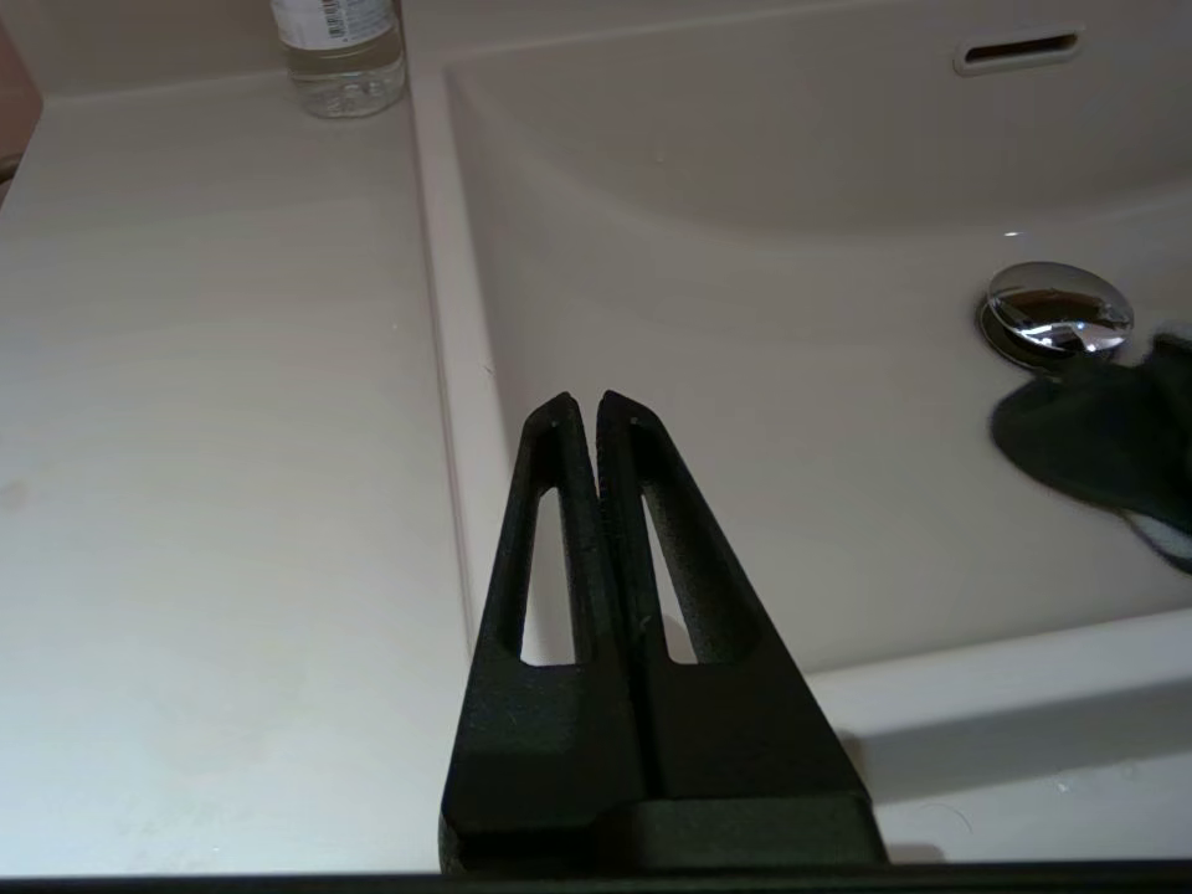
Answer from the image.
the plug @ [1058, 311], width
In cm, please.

7.4 cm.

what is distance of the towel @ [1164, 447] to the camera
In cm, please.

34.0 cm.

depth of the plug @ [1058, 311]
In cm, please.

40.6 cm.

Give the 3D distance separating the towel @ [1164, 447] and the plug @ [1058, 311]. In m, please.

0.097 m.

